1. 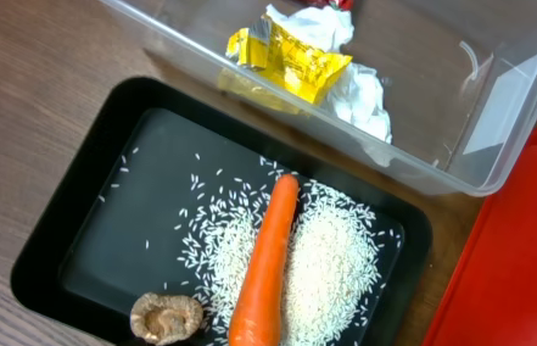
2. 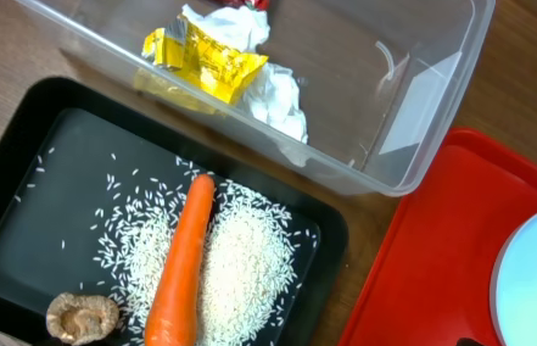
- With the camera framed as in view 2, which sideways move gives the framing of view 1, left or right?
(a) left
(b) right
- (a) left
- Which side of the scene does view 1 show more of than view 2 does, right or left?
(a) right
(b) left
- (b) left
